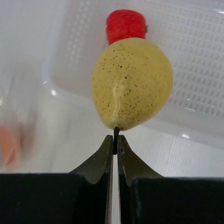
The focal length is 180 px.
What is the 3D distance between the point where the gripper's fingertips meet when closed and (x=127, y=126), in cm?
1.5

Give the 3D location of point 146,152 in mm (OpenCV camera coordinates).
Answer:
(62, 73, 329)

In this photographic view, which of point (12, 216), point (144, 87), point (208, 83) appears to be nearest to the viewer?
point (12, 216)

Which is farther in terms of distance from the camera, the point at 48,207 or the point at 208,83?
the point at 208,83

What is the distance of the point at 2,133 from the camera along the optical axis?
0.375 m

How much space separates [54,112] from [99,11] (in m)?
0.211

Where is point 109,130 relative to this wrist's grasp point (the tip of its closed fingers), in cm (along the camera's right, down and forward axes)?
(-0.9, 1.4, 19.2)

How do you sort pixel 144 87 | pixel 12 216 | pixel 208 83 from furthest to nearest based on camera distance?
pixel 208 83 > pixel 144 87 > pixel 12 216

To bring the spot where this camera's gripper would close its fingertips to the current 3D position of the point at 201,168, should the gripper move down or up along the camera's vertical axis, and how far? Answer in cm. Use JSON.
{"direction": "down", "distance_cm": 7.9}

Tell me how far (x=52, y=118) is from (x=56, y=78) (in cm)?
7.8

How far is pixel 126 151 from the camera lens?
104mm

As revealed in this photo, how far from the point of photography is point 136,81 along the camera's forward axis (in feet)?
0.440

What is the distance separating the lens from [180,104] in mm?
320

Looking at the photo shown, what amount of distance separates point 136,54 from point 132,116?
0.047 metres

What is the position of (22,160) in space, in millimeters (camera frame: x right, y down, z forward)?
(-177, 97, 367)

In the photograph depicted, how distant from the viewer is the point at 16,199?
0.103 ft

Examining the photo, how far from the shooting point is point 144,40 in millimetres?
152

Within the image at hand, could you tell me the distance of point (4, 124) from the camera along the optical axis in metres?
0.376

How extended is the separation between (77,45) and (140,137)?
0.698 feet

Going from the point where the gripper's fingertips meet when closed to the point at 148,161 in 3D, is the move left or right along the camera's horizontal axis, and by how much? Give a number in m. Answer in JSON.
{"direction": "right", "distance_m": 0.063}

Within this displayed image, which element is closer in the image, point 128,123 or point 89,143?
point 128,123

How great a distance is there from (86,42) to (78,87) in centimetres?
8.9

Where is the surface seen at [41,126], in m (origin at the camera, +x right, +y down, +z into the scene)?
(-0.137, 0.029, 0.363)

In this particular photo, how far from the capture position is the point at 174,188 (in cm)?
3.2

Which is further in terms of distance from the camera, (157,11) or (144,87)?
(157,11)

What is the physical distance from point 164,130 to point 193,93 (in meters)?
0.083

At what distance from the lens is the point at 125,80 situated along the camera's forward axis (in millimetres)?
135
